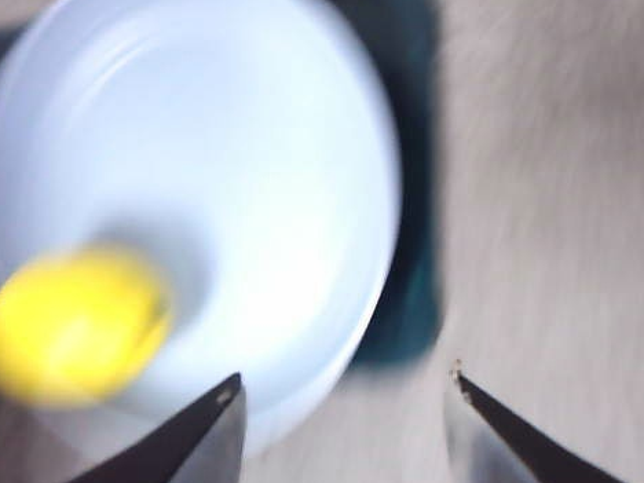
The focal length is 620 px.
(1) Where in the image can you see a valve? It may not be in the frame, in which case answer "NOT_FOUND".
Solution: NOT_FOUND
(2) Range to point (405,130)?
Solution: 23.3 cm.
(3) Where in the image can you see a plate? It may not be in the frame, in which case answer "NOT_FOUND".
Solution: (240,120)
